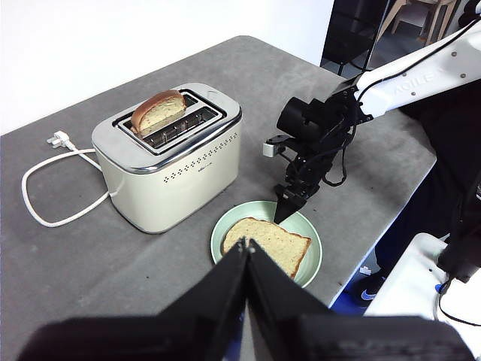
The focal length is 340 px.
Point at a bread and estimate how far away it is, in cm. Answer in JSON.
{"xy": [286, 247], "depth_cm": 61.2}
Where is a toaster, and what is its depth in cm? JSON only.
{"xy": [162, 174], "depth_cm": 51.9}
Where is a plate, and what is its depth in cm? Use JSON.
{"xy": [261, 210], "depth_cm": 67.9}
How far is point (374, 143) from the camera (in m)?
0.853
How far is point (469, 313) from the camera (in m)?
0.558
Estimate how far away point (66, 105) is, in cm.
87.0
